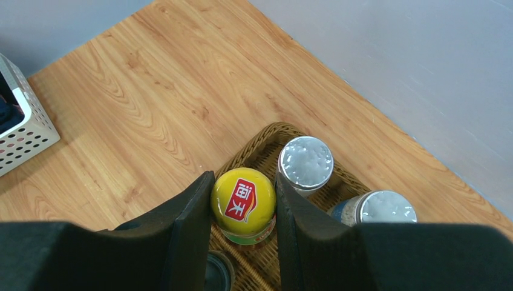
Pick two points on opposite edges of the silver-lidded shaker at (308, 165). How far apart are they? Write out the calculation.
True size ≈ 5.7 cm
Edges: (286, 145), (327, 182)
Size in pixels = √((327 - 286)² + (182 - 145)²) = 55 px
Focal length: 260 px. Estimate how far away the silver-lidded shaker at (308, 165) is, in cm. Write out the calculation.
Depth = focal length · true size / size in pixels = 260 · 5.7 / 55 = 26.9 cm
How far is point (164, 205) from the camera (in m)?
0.095
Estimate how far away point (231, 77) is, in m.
0.498
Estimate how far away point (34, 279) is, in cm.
3.2
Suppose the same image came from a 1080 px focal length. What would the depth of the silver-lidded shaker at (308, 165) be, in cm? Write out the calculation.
Depth = focal length · true size / size in pixels = 1080 · 5.7 / 55 = 111.9 cm
